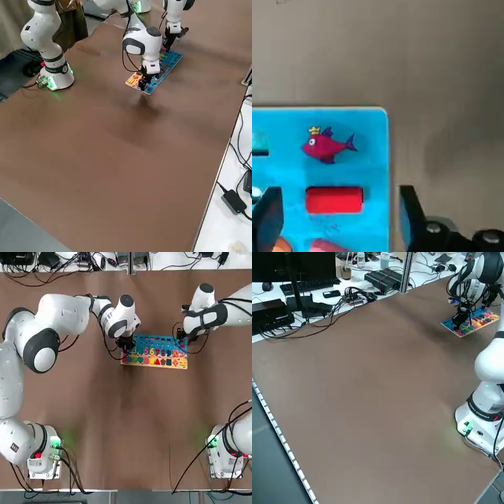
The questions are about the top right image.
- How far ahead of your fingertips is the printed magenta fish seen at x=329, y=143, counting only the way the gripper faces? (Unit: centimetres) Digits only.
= 1.9
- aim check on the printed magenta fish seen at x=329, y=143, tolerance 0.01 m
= no
